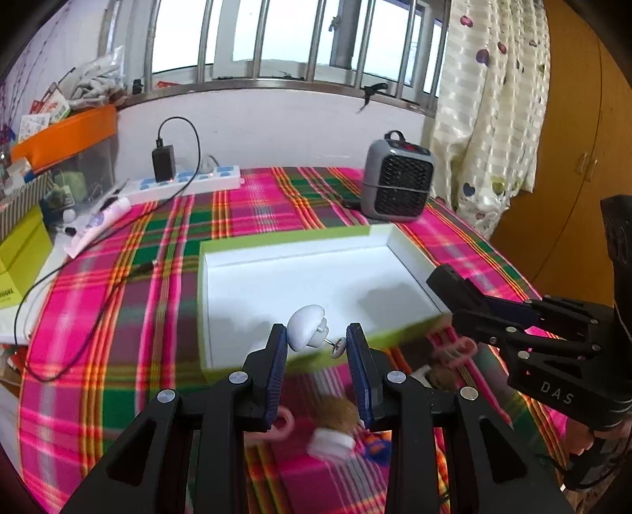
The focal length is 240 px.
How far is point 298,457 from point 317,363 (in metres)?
0.073

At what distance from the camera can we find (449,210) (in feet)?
1.596

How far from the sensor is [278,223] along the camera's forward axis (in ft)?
1.113

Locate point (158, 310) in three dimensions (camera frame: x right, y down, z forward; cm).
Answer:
(-15.7, 4.1, 20.2)

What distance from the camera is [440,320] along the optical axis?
0.207 m

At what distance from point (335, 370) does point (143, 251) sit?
10.83 inches

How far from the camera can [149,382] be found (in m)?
0.147

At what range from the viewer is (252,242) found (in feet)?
0.828

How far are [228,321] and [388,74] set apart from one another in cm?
79.0

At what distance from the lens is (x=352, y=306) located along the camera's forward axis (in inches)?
9.43

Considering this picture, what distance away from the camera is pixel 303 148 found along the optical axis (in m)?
0.599

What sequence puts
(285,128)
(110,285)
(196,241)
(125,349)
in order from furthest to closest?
1. (285,128)
2. (196,241)
3. (110,285)
4. (125,349)

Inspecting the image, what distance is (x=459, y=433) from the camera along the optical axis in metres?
0.049

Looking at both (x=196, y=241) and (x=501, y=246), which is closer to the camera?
(x=196, y=241)

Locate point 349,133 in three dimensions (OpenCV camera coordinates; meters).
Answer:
(0.094, -0.380, 0.603)

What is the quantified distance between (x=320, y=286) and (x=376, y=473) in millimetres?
185

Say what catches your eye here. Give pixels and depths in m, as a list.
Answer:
- white power strip (217, 181): 0.399 m
- pink clip (450, 350): 0.191 m
- green-edged white box (277, 285): 0.248 m
- small white mushroom-shaped toy (306, 326): 0.112 m
